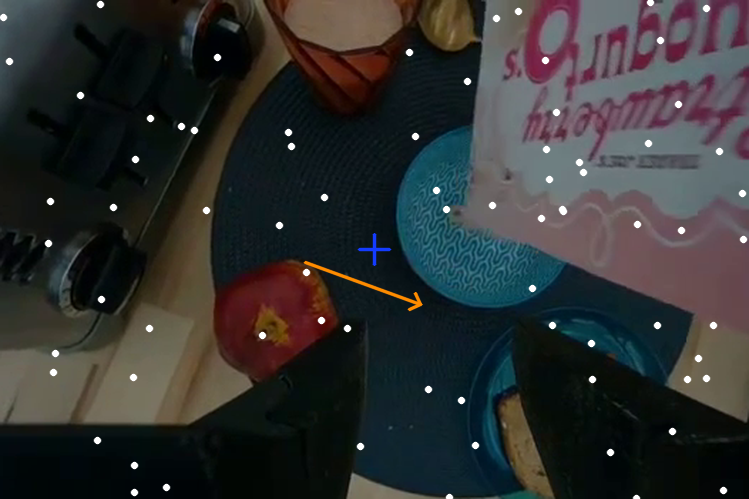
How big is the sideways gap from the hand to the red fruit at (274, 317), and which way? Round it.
3 inches left
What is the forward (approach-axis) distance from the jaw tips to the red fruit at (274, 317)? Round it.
5 inches
